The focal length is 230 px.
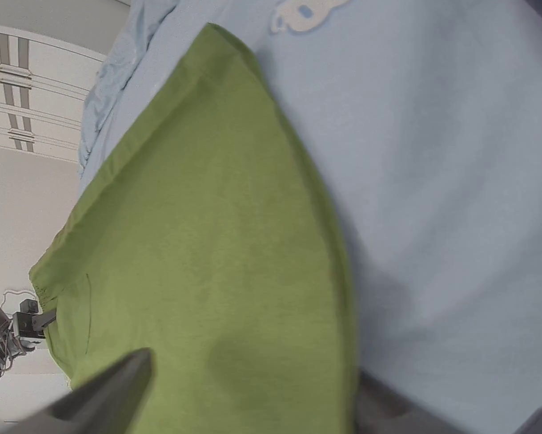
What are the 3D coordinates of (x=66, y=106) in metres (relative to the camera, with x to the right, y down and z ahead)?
(-1.331, -0.798, 1.091)

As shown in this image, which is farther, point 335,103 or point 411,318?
point 335,103

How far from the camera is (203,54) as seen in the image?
11.2 centimetres

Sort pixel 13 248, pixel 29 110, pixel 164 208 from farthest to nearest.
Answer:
pixel 13 248
pixel 29 110
pixel 164 208

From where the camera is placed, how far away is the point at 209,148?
0.400 feet

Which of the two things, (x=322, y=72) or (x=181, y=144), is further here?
(x=181, y=144)

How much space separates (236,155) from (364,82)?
2.50 inches

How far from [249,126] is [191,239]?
6.6cm

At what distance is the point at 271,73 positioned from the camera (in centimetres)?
11.1

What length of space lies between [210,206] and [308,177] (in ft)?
0.177

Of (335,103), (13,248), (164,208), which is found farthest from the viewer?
(13,248)

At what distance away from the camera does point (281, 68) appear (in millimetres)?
108

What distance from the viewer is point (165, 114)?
0.426 feet

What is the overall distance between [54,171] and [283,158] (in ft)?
10.497

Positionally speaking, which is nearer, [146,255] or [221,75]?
[221,75]

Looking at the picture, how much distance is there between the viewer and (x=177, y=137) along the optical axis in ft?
0.442

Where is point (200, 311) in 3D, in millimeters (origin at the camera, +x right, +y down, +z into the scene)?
(-34, 47, 105)

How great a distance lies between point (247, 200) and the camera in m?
0.100

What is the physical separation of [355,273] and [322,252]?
1.3 cm

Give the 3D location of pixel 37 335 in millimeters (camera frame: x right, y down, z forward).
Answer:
(-386, 200, 229)

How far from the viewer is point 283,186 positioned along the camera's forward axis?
0.298ft

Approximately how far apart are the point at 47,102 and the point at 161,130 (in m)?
1.774

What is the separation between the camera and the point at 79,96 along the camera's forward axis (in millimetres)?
1053
